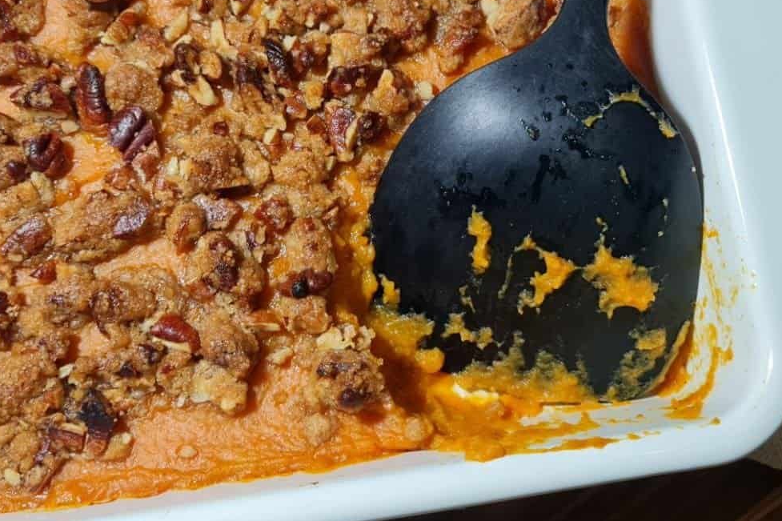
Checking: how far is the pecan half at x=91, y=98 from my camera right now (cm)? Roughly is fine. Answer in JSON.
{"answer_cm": 46}
